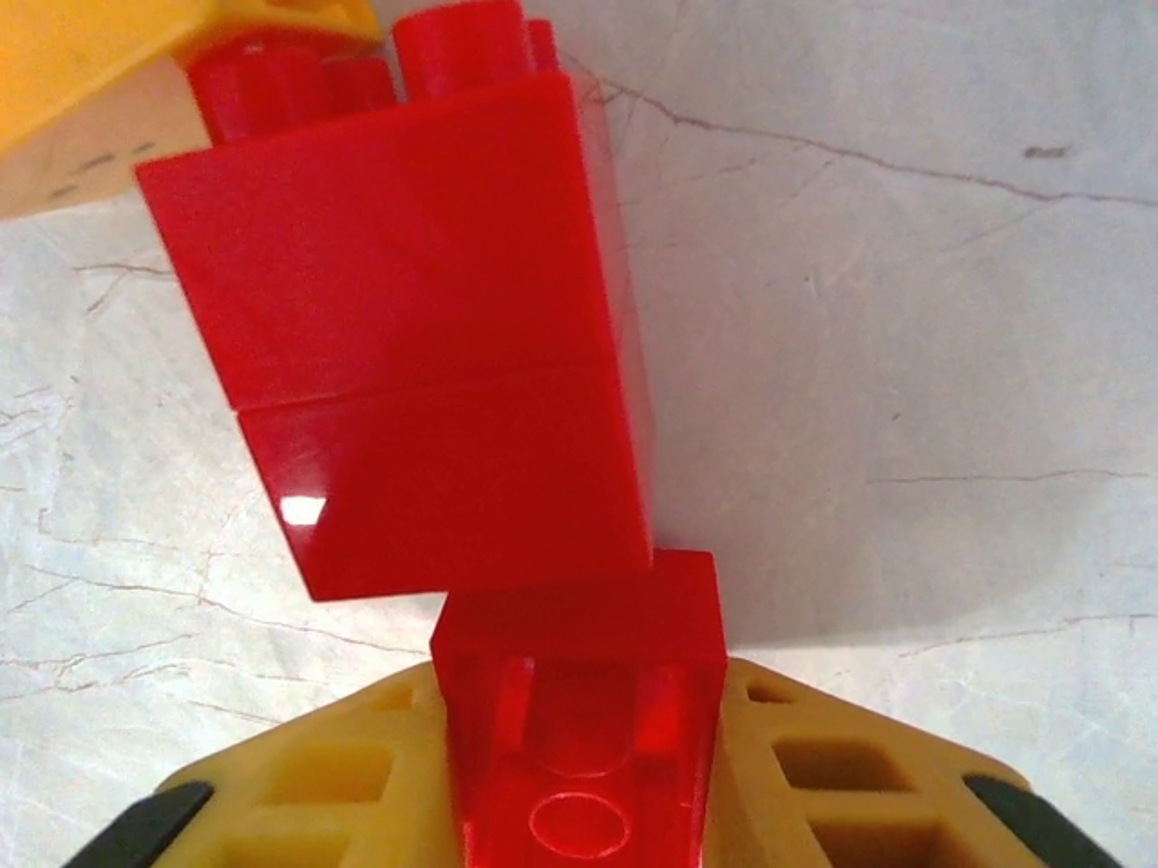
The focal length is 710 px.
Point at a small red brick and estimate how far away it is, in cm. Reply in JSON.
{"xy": [579, 726], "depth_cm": 7.7}
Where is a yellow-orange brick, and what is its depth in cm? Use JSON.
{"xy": [127, 55], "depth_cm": 4.5}
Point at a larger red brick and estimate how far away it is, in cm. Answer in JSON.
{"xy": [426, 362], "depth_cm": 5.3}
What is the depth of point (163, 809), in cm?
5.9
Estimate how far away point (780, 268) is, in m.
0.078
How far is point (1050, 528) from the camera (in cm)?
8.9
